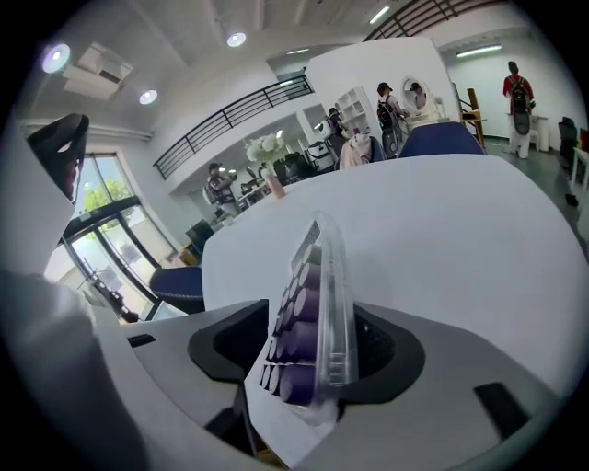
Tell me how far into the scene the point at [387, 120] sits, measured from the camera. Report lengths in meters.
Roughly 1.56 meters
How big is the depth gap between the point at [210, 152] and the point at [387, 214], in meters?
Roughly 3.37 meters
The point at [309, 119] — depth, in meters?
Roughly 3.81 meters
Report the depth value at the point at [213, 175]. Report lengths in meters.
Roughly 2.29 meters
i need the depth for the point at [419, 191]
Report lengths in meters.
Roughly 0.20 meters
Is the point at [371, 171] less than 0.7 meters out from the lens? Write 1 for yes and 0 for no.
1
